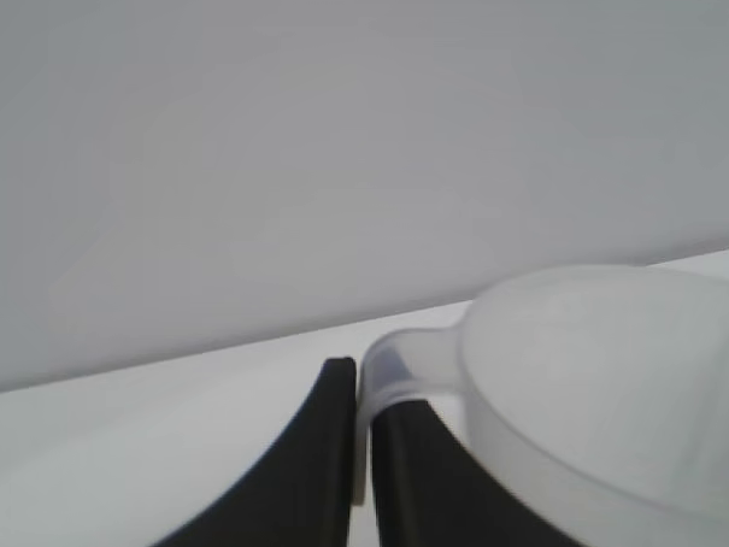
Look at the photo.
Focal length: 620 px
is the camera less than 700 mm away from point <11, 86>
(yes/no)
=> Yes
Please estimate how far point <421, 462> lies from point <592, 265>.
=> 324 mm
What's the range from the camera to point <421, 462>?
=> 83 mm
What's the depth to point <419, 274>?
=> 367 mm
Does the gap between the lens and point <76, 283> exceed 600 mm? (yes/no)
=> No
Of point <283, 124> and point <418, 443>, which is a longer way from the camera?
=> Point <283, 124>
